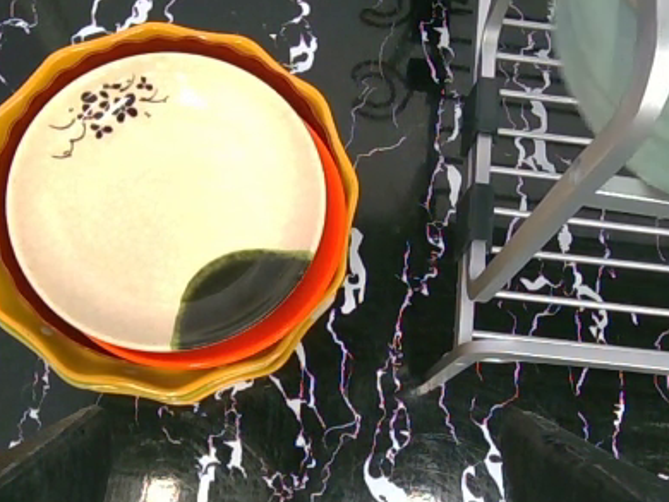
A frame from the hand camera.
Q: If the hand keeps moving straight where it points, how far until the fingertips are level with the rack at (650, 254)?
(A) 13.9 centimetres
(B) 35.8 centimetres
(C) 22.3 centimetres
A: (C) 22.3 centimetres
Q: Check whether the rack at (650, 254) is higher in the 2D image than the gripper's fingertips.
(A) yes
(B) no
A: (A) yes
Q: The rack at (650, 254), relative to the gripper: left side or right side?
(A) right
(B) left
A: (A) right
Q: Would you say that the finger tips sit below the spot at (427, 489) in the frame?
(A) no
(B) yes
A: (A) no
